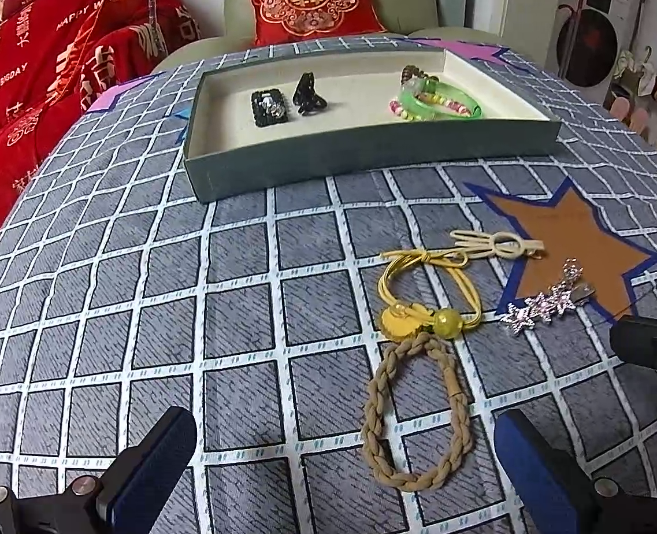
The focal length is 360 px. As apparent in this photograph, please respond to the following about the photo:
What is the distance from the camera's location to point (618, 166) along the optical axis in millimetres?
257

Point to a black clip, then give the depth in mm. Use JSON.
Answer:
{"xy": [270, 107], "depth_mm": 287}

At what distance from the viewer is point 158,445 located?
0.080 metres

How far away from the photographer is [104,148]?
1.031 feet

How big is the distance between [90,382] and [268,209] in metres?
0.141

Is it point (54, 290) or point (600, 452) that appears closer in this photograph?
point (600, 452)

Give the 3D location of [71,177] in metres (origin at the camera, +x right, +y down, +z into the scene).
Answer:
(-0.257, -0.097, 0.282)

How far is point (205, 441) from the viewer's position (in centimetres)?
12.4

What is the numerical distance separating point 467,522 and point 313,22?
1174 mm

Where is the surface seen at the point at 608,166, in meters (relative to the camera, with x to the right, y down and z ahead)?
(0.264, -0.106, 0.254)

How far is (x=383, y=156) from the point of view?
230mm

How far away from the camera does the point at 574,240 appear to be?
189 mm

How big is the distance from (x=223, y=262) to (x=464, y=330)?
0.416 ft

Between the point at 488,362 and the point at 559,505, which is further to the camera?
the point at 488,362

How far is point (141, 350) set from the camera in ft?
0.505

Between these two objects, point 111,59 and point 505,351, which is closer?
point 505,351

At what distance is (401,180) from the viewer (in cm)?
22.9

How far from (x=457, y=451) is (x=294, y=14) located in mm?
1167
